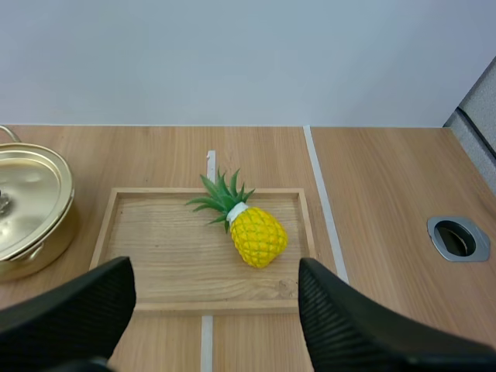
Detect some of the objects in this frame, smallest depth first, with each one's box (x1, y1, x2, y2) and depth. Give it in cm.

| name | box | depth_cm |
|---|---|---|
| gold metal pot | [0, 126, 77, 282] | 31.6 |
| yellow toy pineapple | [187, 170, 288, 268] | 32.3 |
| wooden tray | [90, 188, 316, 315] | 35.9 |

